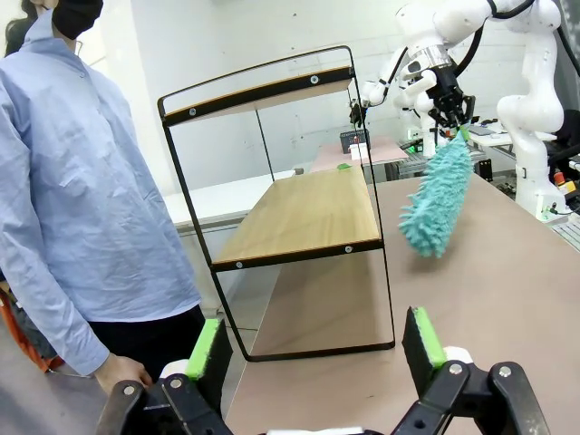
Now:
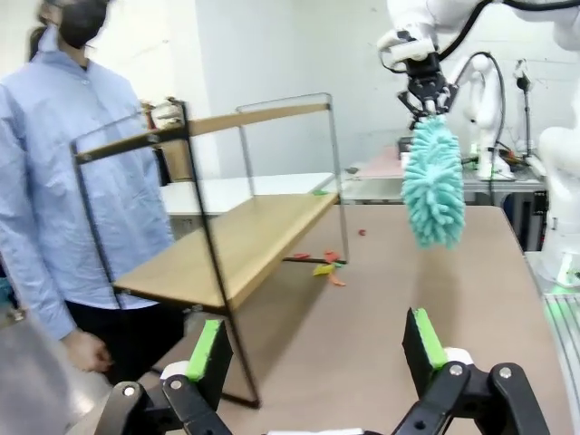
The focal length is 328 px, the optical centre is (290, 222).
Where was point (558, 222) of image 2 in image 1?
[528, 171]
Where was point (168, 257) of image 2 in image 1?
[252, 231]
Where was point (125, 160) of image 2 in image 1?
[133, 158]
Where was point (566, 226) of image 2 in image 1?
[535, 172]
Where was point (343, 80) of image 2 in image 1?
hidden
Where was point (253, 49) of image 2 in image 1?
[187, 62]
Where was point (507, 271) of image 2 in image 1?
[506, 210]
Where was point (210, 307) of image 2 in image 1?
[364, 246]
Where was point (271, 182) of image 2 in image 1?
[235, 186]
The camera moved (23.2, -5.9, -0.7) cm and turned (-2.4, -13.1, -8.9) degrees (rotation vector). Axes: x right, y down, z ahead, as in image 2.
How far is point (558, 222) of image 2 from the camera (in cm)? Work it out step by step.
Same point in image 1: (528, 171)
Lens distortion: too large to triangulate
Depth by eye ≈ 62.5 cm
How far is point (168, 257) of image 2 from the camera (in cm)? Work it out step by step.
Same point in image 1: (252, 231)
Lens distortion: too large to triangulate
Depth by eye ≈ 46.1 cm
